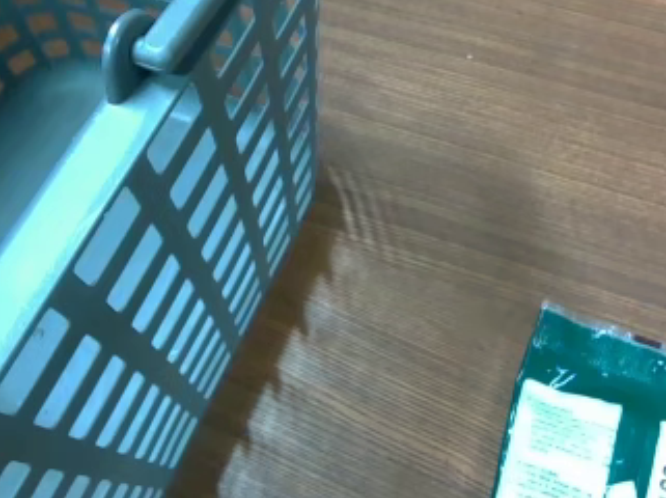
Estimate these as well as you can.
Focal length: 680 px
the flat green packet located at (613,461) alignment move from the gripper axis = Right 5.6 inches / down 7.5 inches.
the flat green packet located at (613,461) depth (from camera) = 13.4 inches.
